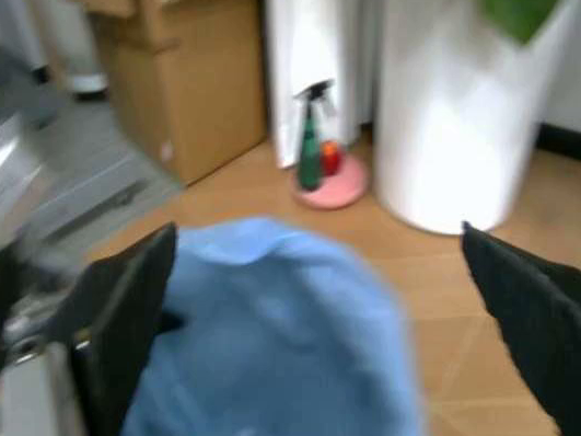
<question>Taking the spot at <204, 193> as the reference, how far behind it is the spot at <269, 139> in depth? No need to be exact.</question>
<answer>about 18 centimeters</answer>
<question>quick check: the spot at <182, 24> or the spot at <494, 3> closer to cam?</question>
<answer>the spot at <494, 3></answer>
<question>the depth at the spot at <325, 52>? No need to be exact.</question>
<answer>about 95 centimeters</answer>
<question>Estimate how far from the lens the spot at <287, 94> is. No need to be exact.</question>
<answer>about 101 centimeters</answer>
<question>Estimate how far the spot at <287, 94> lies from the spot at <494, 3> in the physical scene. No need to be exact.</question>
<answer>about 56 centimeters</answer>
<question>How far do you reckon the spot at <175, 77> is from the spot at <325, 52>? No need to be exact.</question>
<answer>about 40 centimeters</answer>
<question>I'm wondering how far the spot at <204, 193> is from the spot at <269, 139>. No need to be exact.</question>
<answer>about 30 centimeters</answer>
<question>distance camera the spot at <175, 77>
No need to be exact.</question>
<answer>about 92 centimeters</answer>
